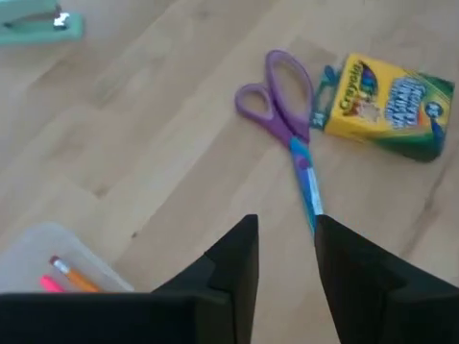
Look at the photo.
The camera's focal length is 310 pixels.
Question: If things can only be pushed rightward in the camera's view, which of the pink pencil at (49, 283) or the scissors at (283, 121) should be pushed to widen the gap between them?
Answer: the scissors

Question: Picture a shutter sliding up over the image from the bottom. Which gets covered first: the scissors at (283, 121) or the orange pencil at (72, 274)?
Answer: the orange pencil

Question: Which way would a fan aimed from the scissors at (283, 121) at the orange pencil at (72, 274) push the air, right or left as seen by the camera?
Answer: left

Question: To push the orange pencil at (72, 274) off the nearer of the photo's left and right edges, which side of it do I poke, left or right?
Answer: right

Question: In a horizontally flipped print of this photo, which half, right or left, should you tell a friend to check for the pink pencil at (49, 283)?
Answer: right

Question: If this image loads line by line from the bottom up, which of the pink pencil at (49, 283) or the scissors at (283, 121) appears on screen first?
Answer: the pink pencil

